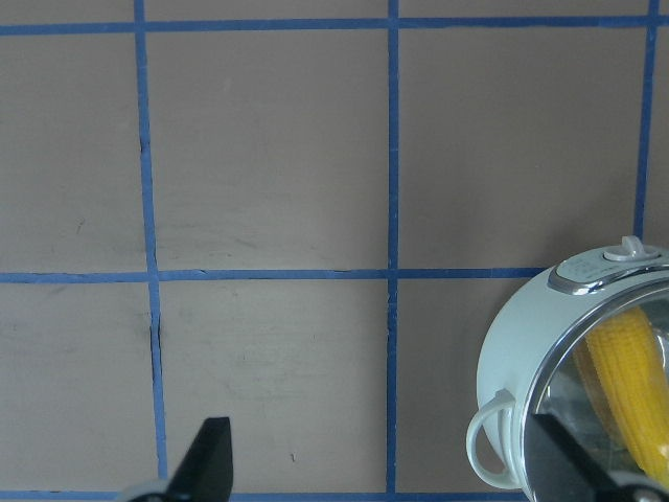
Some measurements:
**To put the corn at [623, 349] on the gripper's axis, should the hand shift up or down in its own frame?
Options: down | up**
down

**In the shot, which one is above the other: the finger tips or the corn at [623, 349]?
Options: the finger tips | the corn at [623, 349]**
the corn at [623, 349]

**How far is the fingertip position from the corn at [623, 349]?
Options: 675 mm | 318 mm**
318 mm

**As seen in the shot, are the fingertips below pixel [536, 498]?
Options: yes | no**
no

